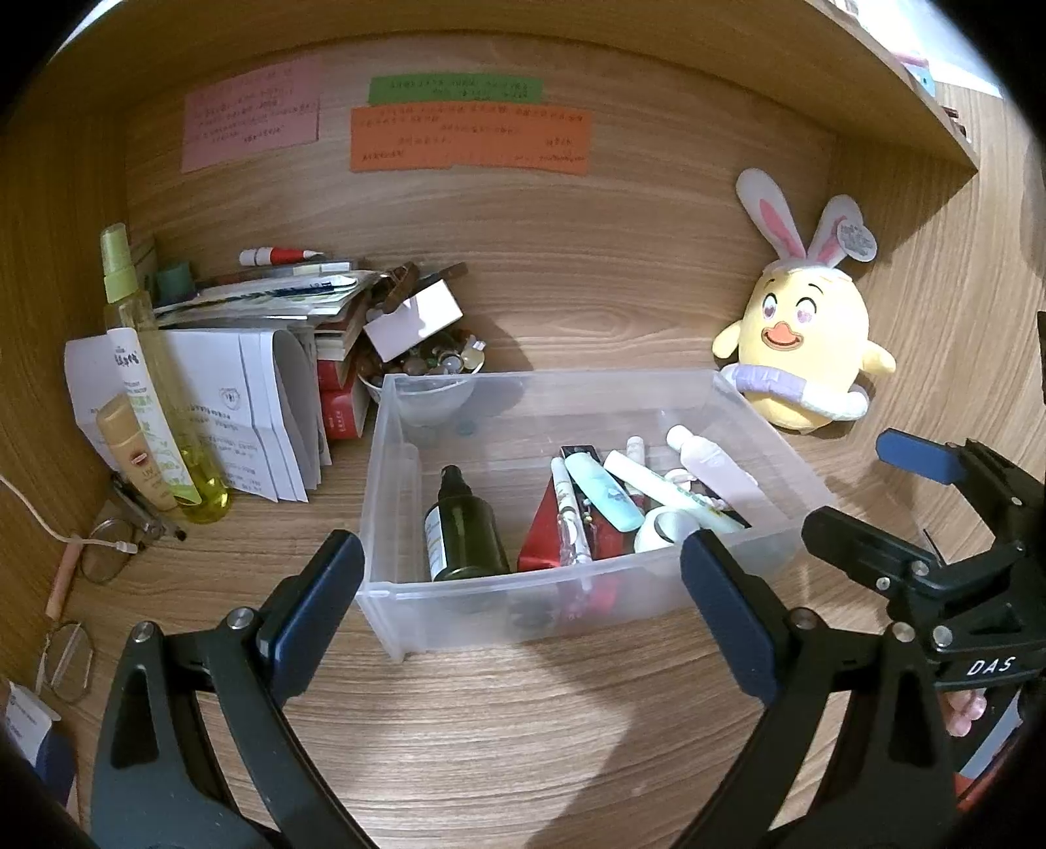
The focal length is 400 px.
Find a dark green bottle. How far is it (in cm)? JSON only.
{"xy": [463, 541], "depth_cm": 19.5}
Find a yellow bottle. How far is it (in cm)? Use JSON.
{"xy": [187, 464], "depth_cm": 20.3}
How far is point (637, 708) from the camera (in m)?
0.161
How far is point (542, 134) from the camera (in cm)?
28.5
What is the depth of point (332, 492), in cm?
27.1
